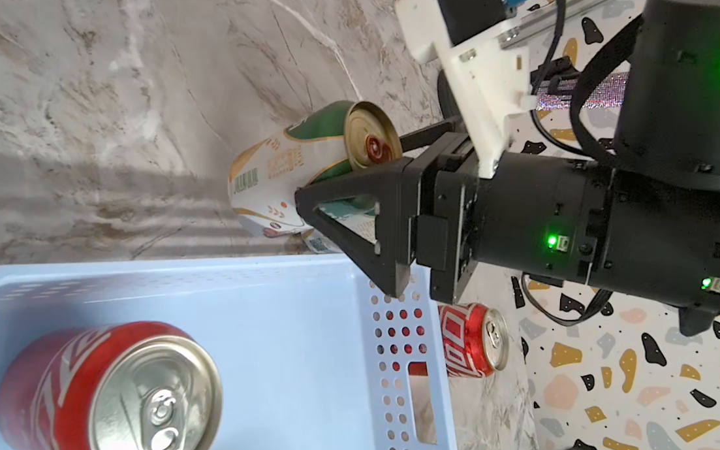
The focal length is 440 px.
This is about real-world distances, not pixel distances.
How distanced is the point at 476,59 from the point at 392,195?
0.066 metres

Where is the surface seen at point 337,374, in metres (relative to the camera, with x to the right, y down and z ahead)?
(-0.022, 0.127, 0.398)

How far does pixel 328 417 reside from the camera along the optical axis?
1.249ft

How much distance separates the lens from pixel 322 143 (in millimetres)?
240

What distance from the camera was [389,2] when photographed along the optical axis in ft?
1.920

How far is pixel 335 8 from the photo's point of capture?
489 mm

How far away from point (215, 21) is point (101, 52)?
0.340 ft

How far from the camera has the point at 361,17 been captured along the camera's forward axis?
0.527m

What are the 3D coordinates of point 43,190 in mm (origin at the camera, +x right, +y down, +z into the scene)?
(-182, -18, 241)

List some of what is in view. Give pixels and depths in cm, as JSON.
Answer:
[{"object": "red can", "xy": [55, 394], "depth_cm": 15.4}]

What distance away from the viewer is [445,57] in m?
0.191

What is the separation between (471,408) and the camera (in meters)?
0.587

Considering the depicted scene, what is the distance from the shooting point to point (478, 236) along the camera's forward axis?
21.3cm

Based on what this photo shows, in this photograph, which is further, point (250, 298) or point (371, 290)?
point (371, 290)

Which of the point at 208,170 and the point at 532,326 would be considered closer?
the point at 208,170

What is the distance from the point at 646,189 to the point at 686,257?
2.7 centimetres

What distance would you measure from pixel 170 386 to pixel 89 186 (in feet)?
0.500

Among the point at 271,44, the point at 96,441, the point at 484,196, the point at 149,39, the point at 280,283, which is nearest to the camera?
the point at 96,441
